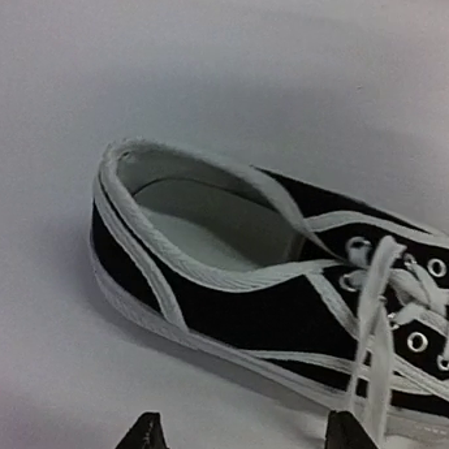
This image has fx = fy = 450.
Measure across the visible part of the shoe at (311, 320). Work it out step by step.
Physical size ≈ 8.0 cm
Opposite edges: (286, 384), (360, 202)
Size in the image = √((360 - 286)² + (384 - 202)²) = 196 px
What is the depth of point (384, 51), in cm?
31.2
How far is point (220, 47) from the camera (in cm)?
30.6
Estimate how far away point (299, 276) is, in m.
0.156
